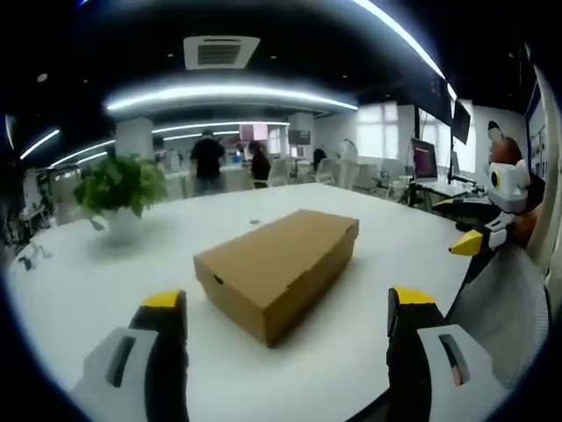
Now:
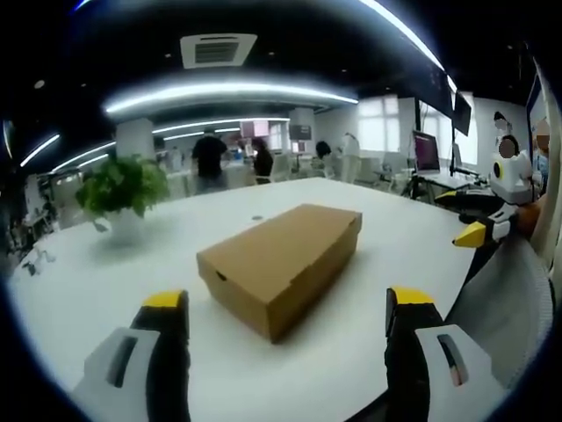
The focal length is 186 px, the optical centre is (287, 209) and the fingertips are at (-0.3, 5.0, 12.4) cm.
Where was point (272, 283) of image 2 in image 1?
[269, 288]
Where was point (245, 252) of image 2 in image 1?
[242, 257]
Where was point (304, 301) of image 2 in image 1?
[301, 305]
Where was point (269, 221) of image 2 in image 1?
[266, 225]
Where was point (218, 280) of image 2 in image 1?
[215, 283]
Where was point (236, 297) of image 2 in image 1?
[233, 301]
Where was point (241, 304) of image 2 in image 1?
[237, 308]
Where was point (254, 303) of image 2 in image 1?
[250, 307]
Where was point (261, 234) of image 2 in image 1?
[258, 238]
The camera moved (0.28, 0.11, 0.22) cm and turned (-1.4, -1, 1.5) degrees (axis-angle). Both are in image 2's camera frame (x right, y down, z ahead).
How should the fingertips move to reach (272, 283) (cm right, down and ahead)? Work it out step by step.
Same point in image 1: (269, 288)
Lens distortion: small
Corrected for the turn = (269, 288) rotated by (1.4, 1, -1.5) degrees = (274, 283)
Parallax in x = 274 - 272 = 2 px, too small to triangulate
Estimated depth ≈ 19.4 cm
Right of the camera ≈ -1.7 cm
Down from the camera ≈ 8.2 cm
From the fingertips = (right, down, depth) - fingertips = (-1.7, 8.2, 19.4) - (-0.3, 5.0, 12.4) = (-1.4, 3.2, 7.0) cm
If I closed now, would that point be between the fingertips? no
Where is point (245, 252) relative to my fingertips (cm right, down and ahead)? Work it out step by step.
Same point in image 1: (242, 257)
Lens distortion: small
Corrected for the turn = (242, 257) rotated by (1.4, 1, -1.5) degrees = (247, 253)
Parallax in x = 247 - 245 = 2 px, too small to triangulate
Estimated depth ≈ 25.9 cm
Right of the camera ≈ -6.1 cm
Down from the camera ≈ 6.2 cm
From the fingertips = (right, down, depth) - fingertips = (-6.1, 6.2, 25.9) - (-0.3, 5.0, 12.4) = (-5.8, 1.2, 13.5) cm
If I closed now, would that point be between the fingertips? no
